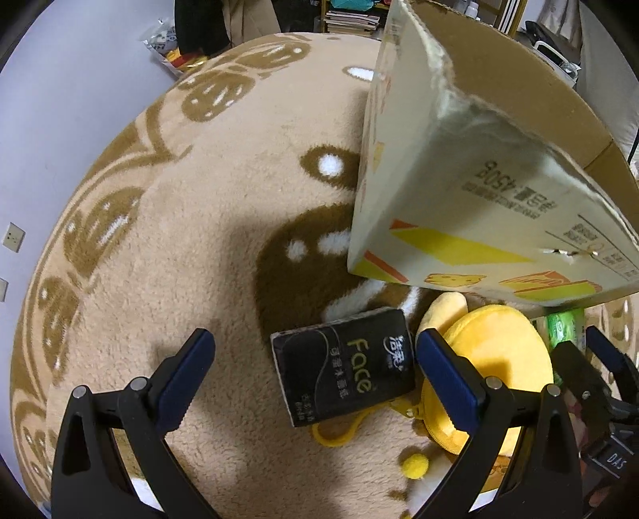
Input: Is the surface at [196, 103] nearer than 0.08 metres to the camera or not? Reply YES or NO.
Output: NO
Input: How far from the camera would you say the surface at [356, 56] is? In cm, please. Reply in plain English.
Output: Measured from the camera, the surface at [356, 56] is 23.2 centimetres away.
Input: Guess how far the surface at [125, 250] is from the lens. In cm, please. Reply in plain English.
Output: The distance from the camera to the surface at [125, 250] is 13.9 centimetres.
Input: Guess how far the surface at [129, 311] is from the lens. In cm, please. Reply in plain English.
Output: The range from the camera to the surface at [129, 311] is 12.3 centimetres.
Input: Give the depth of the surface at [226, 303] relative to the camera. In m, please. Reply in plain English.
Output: The distance between the lens and the surface at [226, 303] is 0.128 metres.
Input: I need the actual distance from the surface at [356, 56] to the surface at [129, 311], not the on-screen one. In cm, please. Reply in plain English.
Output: Taking depth into account, the surface at [356, 56] and the surface at [129, 311] are 35.8 centimetres apart.
